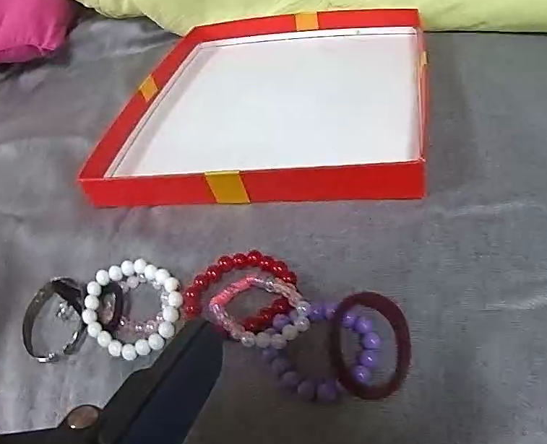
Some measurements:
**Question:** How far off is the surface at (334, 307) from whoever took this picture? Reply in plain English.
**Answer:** The surface at (334, 307) has a depth from the camera of 235 mm.

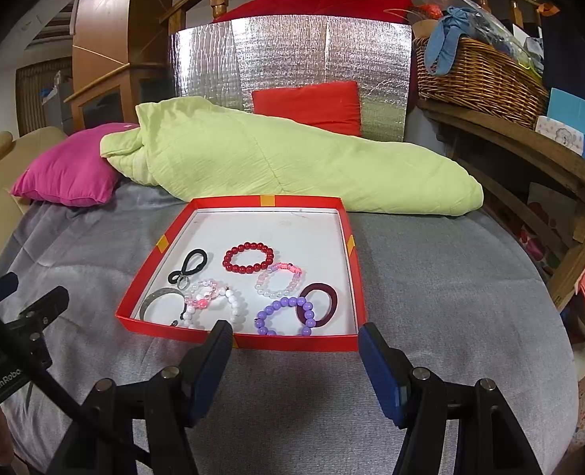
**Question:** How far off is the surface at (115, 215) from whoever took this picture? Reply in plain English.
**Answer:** The surface at (115, 215) has a depth from the camera of 492 mm.

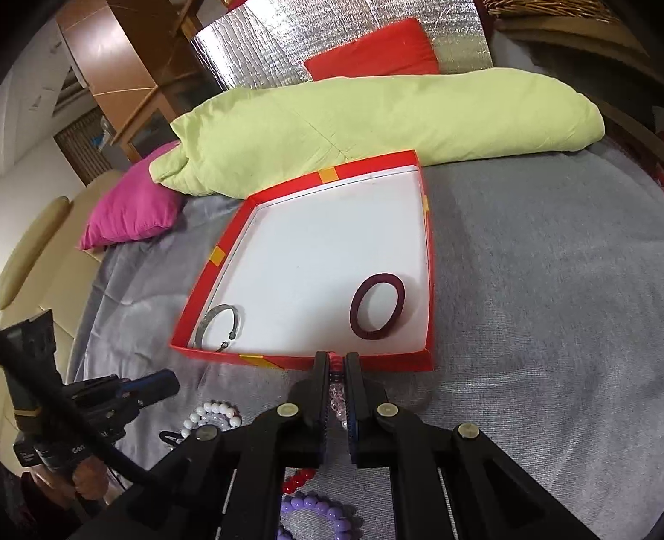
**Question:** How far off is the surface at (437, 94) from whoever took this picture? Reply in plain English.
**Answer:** The surface at (437, 94) has a depth from the camera of 277 mm.

